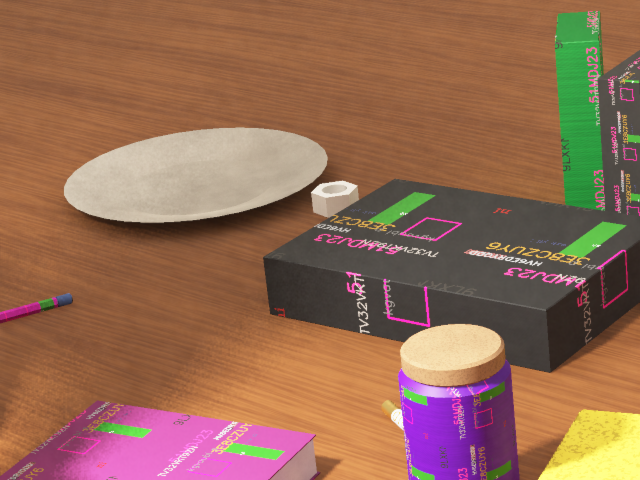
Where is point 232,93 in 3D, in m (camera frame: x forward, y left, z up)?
(2.327, 0.099, 0.165)

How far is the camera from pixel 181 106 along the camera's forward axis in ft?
7.55

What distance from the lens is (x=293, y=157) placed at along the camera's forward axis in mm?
2069

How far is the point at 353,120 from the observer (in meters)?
2.19

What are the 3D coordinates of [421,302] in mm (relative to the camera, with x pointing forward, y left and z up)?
(1635, -80, -50)

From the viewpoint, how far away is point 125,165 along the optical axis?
2102mm

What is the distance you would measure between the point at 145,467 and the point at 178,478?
0.03m

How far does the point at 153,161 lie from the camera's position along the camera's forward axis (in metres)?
2.11

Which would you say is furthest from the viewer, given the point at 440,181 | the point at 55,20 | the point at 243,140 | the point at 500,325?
the point at 55,20

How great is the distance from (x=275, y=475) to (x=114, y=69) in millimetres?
1127

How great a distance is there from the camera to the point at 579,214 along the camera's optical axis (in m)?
1.73

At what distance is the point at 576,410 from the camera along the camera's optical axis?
152.1cm

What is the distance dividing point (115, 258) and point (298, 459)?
503mm

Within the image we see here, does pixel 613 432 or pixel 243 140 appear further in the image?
pixel 243 140

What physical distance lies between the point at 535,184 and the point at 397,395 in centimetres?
44.6

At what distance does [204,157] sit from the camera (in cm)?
211.7

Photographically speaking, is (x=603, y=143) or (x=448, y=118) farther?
(x=448, y=118)
